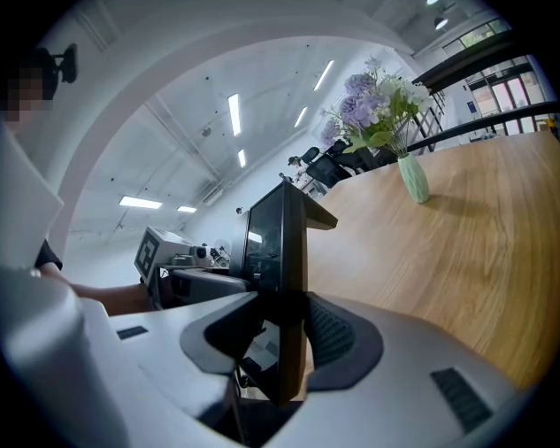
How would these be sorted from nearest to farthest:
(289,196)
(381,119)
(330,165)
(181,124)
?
(289,196) < (381,119) < (330,165) < (181,124)

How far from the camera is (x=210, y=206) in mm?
4880

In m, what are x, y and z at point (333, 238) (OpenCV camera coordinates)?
(0.187, 0.051, 0.451)

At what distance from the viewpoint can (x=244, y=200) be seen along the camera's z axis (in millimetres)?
4942

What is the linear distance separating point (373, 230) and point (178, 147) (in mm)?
3510

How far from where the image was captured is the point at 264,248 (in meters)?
0.113

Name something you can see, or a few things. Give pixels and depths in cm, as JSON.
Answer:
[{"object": "telephone", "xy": [280, 252], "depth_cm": 10.1}]

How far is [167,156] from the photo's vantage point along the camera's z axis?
7.144ft

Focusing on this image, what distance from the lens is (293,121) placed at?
448.4cm

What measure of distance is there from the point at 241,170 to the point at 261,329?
5573 mm

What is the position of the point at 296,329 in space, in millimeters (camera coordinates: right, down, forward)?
(14, 86, 92)

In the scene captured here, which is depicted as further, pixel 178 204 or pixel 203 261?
pixel 178 204

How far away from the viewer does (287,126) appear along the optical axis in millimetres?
4589

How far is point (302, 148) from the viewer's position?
5.220 metres

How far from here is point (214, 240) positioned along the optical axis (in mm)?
4783

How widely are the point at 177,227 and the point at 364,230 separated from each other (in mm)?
5950

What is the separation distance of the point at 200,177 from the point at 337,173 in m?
4.098

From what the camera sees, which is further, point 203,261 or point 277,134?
point 277,134
